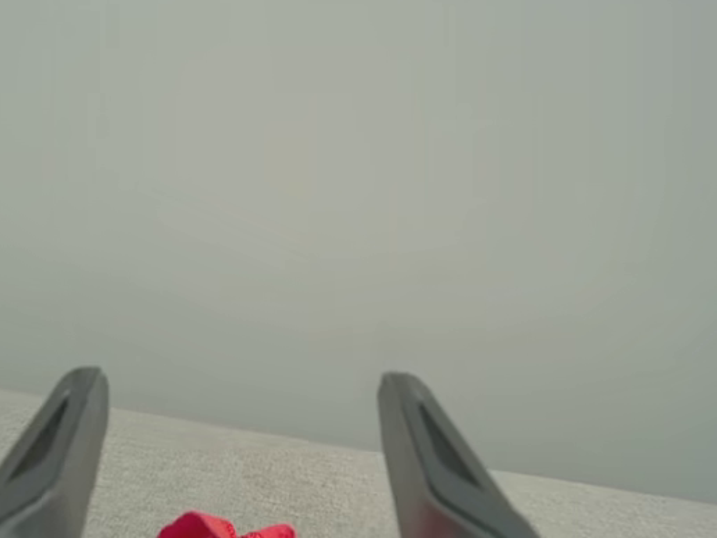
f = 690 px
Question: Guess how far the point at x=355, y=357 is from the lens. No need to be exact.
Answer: Depth: 64 centimetres.

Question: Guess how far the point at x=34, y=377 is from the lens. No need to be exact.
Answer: Depth: 65 centimetres.

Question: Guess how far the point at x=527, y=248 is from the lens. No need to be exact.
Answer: Depth: 60 centimetres.

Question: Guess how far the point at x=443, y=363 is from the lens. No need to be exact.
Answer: Depth: 64 centimetres.

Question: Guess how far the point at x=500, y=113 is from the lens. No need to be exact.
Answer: Depth: 56 centimetres.

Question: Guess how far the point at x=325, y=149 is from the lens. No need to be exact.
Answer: Depth: 58 centimetres.

